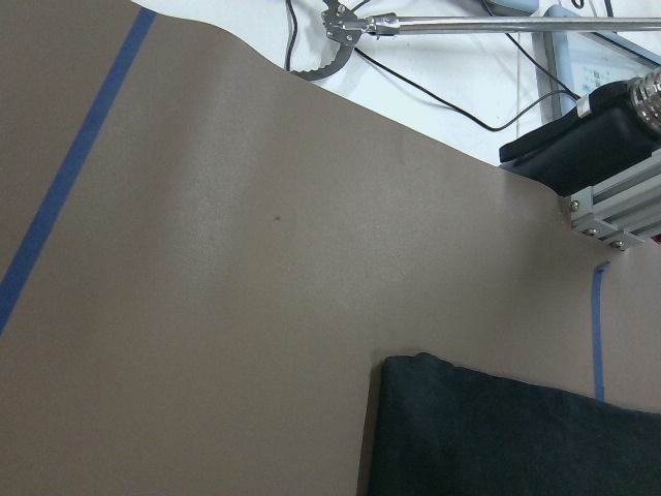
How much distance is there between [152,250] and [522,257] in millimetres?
277

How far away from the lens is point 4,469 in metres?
0.21

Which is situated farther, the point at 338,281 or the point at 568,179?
the point at 568,179

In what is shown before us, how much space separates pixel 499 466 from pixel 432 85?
0.42 metres

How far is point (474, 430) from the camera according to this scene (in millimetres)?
311

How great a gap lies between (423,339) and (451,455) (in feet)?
0.24

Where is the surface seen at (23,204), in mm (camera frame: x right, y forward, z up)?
(-162, 252, 25)

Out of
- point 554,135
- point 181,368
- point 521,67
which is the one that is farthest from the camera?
point 521,67

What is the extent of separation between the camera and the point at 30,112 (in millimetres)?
269

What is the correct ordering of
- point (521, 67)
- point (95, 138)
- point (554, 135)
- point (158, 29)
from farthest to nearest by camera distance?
point (521, 67) → point (554, 135) → point (158, 29) → point (95, 138)

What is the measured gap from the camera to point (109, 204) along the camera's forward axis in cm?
27.0

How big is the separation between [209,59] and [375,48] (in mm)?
279

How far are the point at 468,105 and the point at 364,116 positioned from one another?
0.27m

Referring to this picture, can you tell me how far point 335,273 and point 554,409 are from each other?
188 mm

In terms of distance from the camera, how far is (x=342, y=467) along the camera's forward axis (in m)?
0.27

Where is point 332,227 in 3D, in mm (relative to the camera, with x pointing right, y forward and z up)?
(1, 322, 15)

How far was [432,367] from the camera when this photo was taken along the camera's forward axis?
1.029 ft

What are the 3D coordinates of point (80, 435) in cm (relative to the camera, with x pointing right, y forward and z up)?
(-12.0, 22.9, -8.8)

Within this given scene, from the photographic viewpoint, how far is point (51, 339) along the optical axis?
0.24 m

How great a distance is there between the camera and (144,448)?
238 mm

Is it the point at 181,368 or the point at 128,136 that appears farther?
the point at 128,136

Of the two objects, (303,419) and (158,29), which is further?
(158,29)

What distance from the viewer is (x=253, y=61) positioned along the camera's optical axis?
1.115 feet
